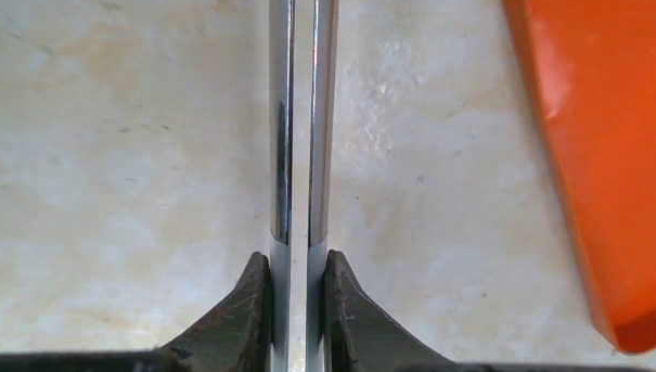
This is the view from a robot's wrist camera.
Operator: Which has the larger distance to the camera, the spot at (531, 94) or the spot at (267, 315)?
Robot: The spot at (531, 94).
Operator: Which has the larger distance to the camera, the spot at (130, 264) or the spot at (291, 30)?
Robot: The spot at (130, 264).
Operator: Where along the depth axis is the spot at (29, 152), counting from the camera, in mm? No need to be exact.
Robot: 169 mm.
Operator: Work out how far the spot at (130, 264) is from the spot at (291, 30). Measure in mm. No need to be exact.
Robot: 114 mm.
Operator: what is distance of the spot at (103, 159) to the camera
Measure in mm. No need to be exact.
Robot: 174 mm.
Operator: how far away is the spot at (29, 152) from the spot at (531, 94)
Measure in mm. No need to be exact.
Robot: 194 mm.
